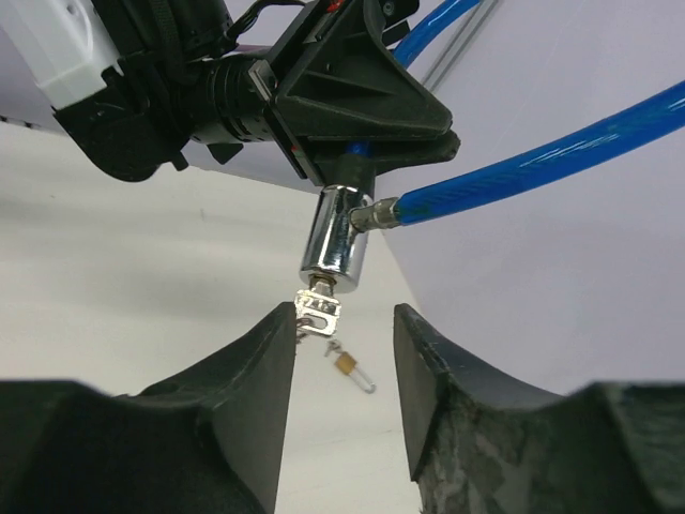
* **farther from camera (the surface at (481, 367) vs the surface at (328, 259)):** The surface at (328, 259).
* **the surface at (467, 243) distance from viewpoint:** 760 millimeters.
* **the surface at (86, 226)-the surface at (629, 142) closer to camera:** The surface at (629, 142).
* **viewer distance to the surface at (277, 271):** 699 millimeters.
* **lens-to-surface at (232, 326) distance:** 582 millimeters.
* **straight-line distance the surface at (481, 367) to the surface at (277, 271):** 625 millimeters.
